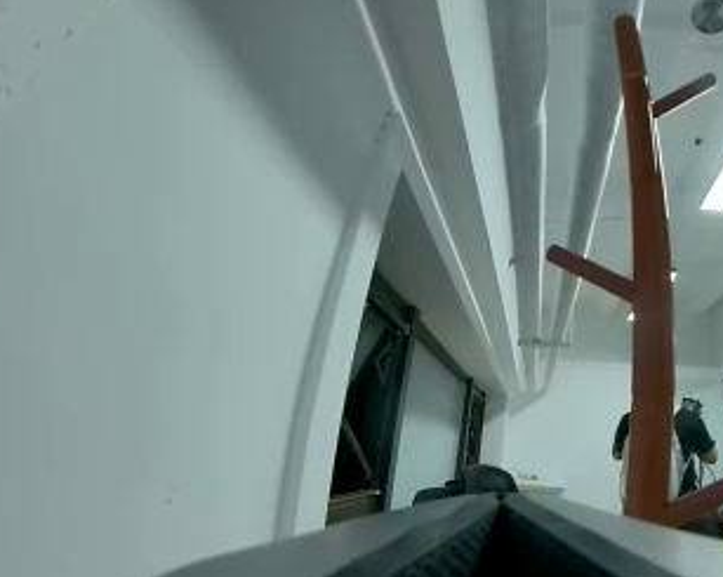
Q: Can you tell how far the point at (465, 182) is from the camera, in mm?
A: It's roughly 1138 mm from the lens.
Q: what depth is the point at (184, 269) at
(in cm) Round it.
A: Around 41 cm.
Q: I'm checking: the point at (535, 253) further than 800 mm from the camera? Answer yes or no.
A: yes
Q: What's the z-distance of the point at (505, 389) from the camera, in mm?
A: Around 3571 mm.
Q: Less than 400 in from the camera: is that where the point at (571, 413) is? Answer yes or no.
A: yes
